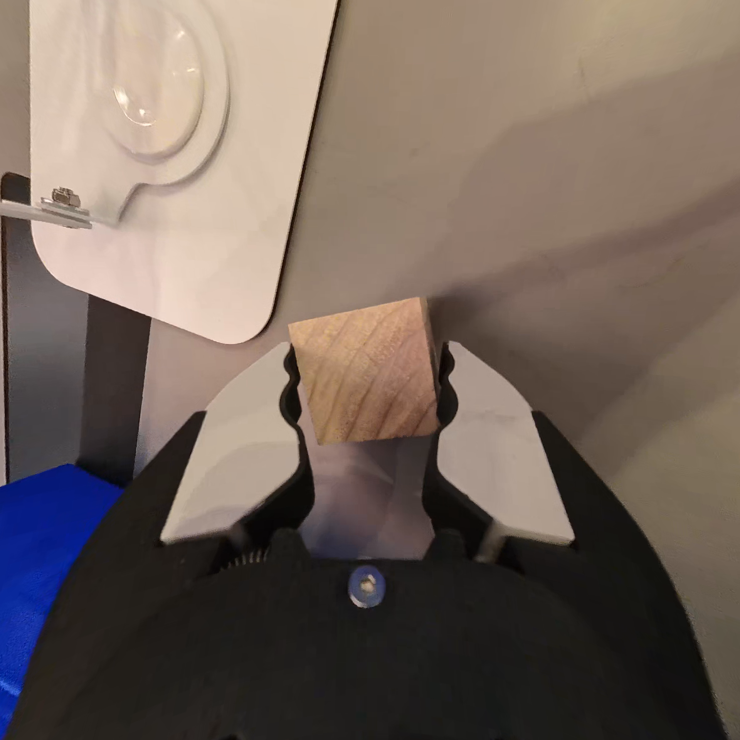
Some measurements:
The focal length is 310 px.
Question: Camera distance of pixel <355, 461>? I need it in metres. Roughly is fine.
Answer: Approximately 0.18 meters.

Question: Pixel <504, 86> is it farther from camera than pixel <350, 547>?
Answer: No.

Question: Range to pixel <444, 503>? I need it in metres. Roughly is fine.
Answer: Approximately 0.07 meters.

